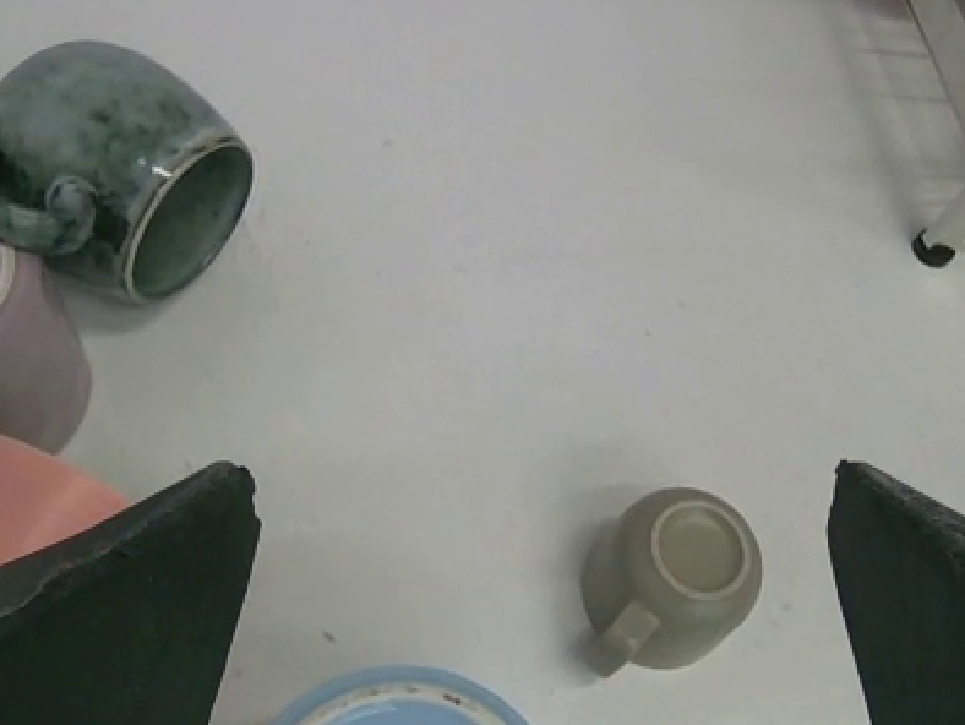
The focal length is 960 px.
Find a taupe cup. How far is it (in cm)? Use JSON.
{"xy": [672, 579], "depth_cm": 35.7}
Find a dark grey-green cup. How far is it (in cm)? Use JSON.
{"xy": [94, 162], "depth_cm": 35.1}
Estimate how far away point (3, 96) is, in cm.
35.3
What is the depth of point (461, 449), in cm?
42.3
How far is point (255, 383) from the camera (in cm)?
41.8
